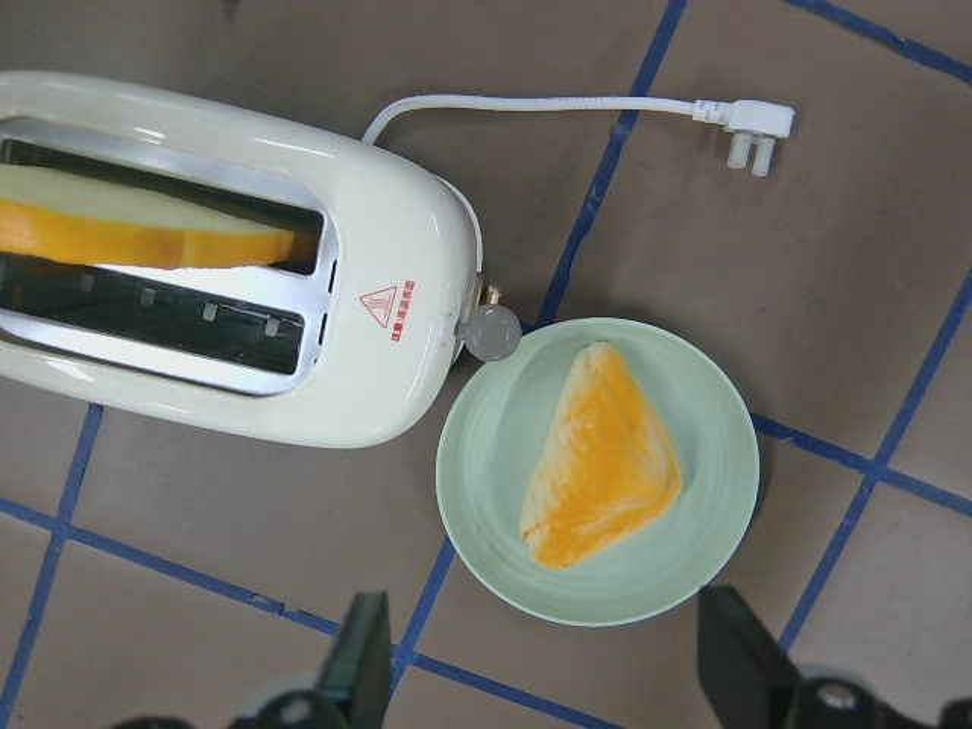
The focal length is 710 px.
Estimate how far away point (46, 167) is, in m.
0.28
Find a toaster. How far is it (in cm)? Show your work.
Location: (328, 350)
Endpoints: (188, 422), (256, 113)
Span in the image = √((256 − 188)² + (422 − 113)²) = 316 px
True span ≈ 13.0 cm
Distance = focal length × true span ÷ span in the image = 710 × 13.0 ÷ 316 = 29.2 cm
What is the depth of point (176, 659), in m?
0.49
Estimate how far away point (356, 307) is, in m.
0.28
